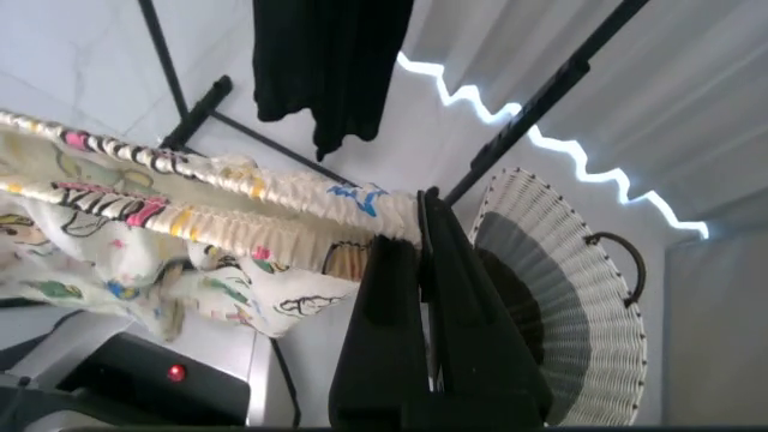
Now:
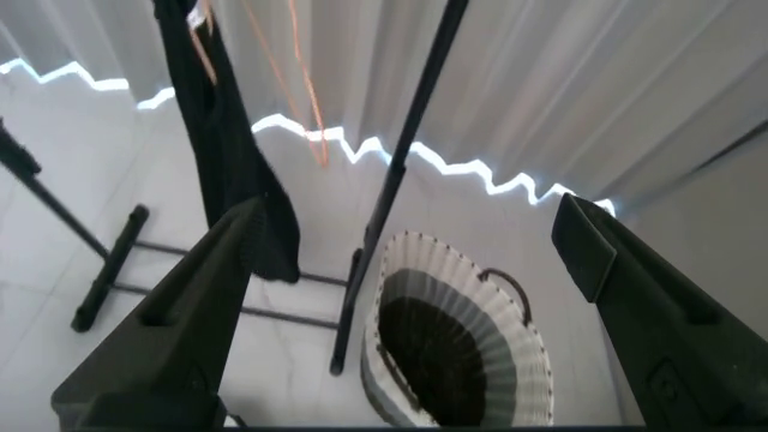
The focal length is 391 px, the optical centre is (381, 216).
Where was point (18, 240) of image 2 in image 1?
[103, 75]
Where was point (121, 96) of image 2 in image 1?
out of view
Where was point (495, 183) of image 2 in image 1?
[587, 170]
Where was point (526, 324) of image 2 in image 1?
[628, 304]
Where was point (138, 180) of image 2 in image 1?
[230, 52]
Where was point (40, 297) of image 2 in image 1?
[111, 136]
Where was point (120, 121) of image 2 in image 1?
out of view
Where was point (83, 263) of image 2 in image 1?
[161, 114]
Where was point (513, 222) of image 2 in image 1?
[597, 213]
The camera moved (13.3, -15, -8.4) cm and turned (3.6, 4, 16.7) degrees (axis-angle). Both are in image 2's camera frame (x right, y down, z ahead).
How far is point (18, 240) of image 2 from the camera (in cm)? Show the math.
Match in image 1: (103, 75)
Lens distortion: small
Without the rotation = (103, 75) rotated by (-3.6, -4, -16.7) degrees = (37, 187)
Disparity in y = 187 − 240 = -53 px
Pixels from centre = 187 − 216 = -29 px
Depth = (focal length × move down − pixels from centre × move ahead) ÷ disparity = (391 × (-15) − (-29) × (-8.4)) ÷ (-53) = (-5865 − 243.6) ÷ (-53) = -6108.6 ÷ (-53) = 115.3 cm
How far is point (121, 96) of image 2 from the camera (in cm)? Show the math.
Match in image 1: out of view, so can't triangulate
Depth by eye ≈ 138.0 cm
